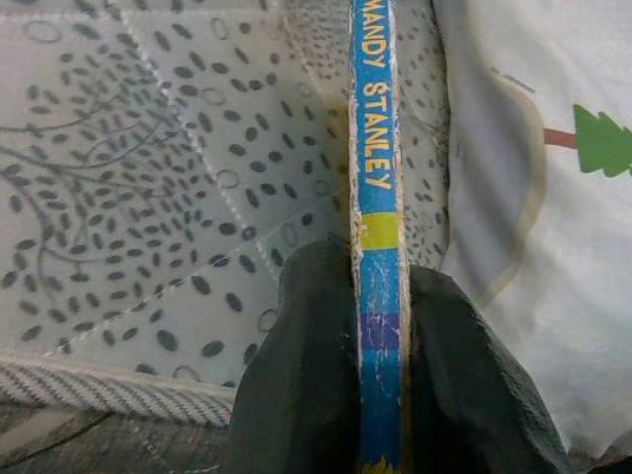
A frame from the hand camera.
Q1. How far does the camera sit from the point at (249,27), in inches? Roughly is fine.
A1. 9 inches

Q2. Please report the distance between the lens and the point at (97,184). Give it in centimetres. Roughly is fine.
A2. 15 centimetres

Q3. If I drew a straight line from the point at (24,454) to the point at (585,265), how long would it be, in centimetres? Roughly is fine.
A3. 23 centimetres

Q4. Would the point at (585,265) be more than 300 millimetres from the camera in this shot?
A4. no

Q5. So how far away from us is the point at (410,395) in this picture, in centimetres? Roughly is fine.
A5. 7 centimetres

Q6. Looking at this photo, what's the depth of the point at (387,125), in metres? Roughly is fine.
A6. 0.09 metres

